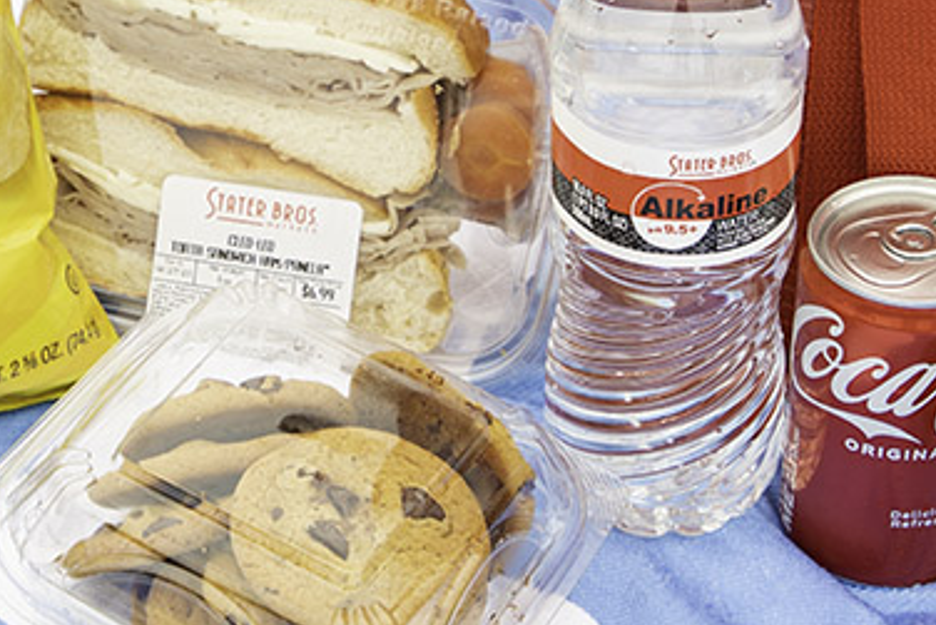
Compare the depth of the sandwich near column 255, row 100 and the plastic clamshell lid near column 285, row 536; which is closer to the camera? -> The plastic clamshell lid.
